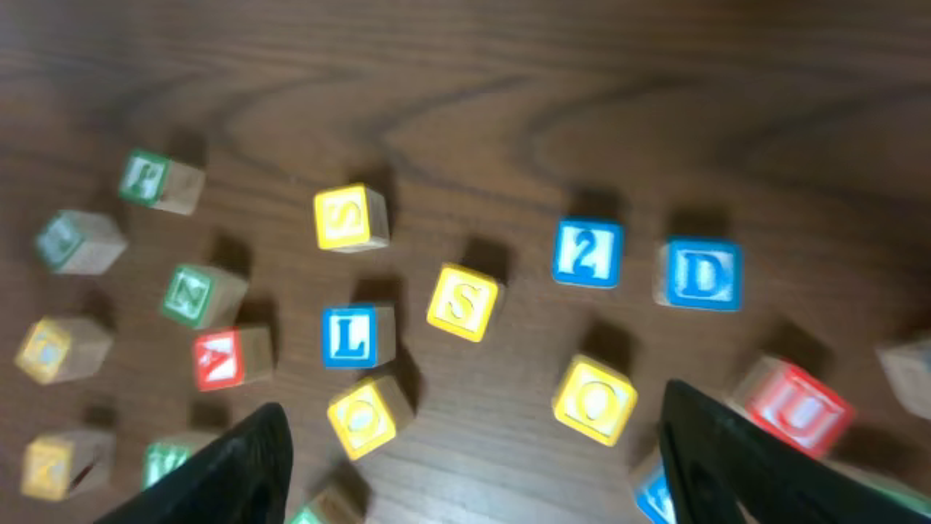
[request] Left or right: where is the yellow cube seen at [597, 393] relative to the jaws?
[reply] right
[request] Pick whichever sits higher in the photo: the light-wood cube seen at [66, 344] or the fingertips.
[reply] the light-wood cube seen at [66, 344]
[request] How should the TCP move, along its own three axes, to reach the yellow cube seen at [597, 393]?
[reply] right by 2.5 inches, down by 3.0 inches, forward by 4.0 inches
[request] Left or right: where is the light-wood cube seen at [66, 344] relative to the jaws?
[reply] left
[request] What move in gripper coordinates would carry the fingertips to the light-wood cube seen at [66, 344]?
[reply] left by 9.7 inches, down by 3.8 inches, forward by 6.6 inches
